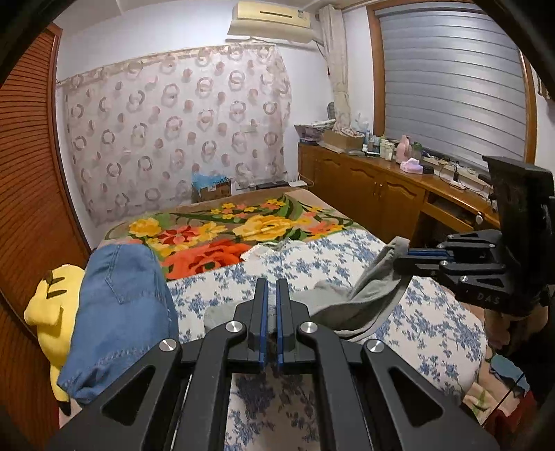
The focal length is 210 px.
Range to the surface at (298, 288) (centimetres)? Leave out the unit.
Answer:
37.9
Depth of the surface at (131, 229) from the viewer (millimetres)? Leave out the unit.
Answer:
1039
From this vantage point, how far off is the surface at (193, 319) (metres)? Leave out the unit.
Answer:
0.318
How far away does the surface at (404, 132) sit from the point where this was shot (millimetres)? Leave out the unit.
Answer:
1432
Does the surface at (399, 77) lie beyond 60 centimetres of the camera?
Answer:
Yes
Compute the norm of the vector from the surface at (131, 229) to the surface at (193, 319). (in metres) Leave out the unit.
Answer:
1.000
